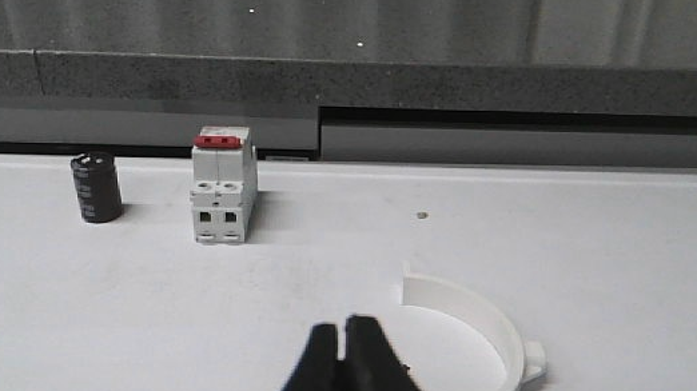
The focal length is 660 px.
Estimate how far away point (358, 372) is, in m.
0.093
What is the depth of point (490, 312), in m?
0.378
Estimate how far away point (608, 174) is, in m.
0.576
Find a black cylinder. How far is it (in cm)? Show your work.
Location: (95, 188)
Endpoints: (90, 153), (104, 224)
Span in the image = √((104 − 90)² + (224 − 153)²) = 72 px
True span ≈ 5.3 cm
Distance from the camera = focal length × true span / span in the image = 660 × 5.3 / 72 = 48.6 cm
